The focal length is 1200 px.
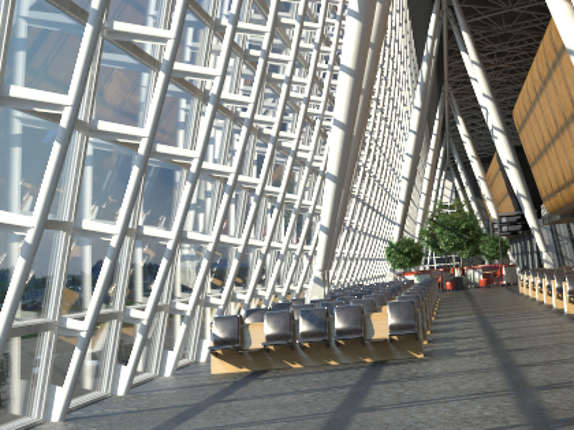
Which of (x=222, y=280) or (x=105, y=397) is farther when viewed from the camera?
(x=222, y=280)

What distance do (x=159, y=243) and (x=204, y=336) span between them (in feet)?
16.1

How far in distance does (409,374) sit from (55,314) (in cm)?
463

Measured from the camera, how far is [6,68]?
1112cm

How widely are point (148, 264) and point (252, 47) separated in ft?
21.7

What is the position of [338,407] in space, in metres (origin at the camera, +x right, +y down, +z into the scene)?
(0.53, 1.98, 12.31)

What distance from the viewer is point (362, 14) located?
24.9 m

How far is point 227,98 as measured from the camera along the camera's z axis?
1877 centimetres

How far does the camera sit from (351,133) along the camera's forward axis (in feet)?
83.7

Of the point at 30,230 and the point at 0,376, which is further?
the point at 0,376

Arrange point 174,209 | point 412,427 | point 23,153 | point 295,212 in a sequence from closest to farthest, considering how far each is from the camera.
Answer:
point 412,427 → point 23,153 → point 174,209 → point 295,212

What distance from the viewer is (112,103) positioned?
47.6 feet

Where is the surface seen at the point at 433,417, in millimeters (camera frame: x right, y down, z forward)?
(1335, 1840, 10867)

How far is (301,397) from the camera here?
13.6 m

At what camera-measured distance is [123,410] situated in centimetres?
1402

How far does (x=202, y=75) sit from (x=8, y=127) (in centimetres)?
506

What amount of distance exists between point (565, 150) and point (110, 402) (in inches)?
1083

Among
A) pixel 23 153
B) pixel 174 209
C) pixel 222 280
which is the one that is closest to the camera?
pixel 23 153

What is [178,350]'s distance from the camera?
18711mm

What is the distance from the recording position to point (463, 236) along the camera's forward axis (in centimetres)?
5713

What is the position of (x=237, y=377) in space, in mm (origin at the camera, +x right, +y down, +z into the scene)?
(-719, 2349, 17295)

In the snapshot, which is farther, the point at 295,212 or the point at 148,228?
the point at 295,212

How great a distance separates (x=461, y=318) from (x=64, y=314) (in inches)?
649
